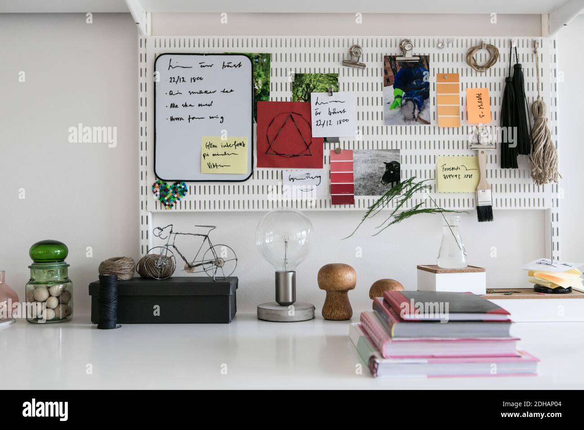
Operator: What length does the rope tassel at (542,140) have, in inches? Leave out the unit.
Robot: 9.5
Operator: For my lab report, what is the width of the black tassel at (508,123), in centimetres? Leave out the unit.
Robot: 2.6
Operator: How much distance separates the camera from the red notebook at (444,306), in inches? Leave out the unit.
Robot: 35.2
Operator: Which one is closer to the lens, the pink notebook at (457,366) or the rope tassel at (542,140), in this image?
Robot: pink notebook
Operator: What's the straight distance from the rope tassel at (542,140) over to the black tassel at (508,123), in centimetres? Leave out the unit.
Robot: 6.4
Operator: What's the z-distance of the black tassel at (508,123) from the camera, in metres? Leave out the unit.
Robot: 1.245
